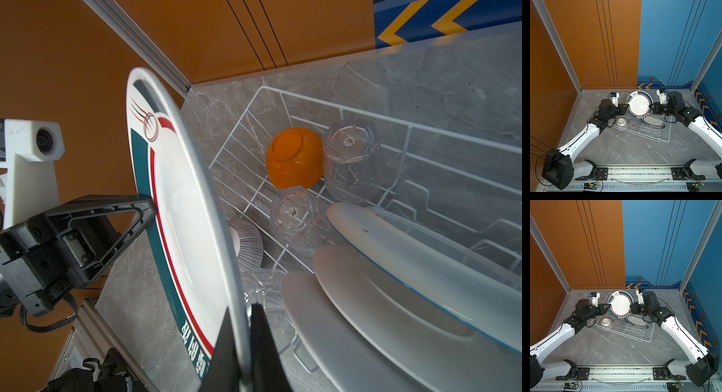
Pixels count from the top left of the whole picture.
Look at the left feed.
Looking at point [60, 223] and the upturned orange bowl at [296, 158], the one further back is the upturned orange bowl at [296, 158].
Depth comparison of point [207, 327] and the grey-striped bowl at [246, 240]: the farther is the grey-striped bowl at [246, 240].
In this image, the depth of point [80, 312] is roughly 24.4 inches.
